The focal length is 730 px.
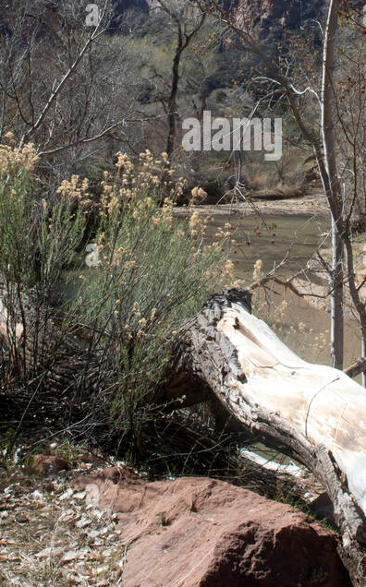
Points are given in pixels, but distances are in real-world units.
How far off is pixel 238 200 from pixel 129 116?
1638cm

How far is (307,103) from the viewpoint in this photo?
37.6 ft

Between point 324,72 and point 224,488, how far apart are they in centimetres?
374

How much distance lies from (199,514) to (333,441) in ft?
2.31

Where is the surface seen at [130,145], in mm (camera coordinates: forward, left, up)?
(21813, 1585, 4490)

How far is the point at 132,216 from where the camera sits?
5.92 meters

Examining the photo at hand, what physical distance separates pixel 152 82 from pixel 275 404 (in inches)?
1180

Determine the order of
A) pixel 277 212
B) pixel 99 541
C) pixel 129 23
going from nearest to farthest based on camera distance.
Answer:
pixel 99 541 < pixel 277 212 < pixel 129 23

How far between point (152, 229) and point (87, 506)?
2.29 meters

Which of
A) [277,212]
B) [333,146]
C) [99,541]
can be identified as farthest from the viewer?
[277,212]

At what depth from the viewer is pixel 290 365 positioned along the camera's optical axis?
13.9 ft

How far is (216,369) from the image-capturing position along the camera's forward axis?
4.57 metres

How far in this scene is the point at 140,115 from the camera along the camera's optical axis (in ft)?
84.0

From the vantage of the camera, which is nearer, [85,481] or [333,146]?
[85,481]

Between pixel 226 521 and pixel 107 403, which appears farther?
pixel 107 403

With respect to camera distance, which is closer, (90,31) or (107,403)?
(107,403)

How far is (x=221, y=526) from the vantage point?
3.29m

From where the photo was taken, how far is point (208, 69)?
33.3 metres

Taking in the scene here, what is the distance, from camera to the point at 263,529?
3196 millimetres

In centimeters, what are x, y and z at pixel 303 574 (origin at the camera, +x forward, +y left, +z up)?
(313, -49, -112)

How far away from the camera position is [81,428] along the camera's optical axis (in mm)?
4935

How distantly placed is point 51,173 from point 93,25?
4327 mm

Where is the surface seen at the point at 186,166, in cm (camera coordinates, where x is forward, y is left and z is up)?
(2162, -9, 381)
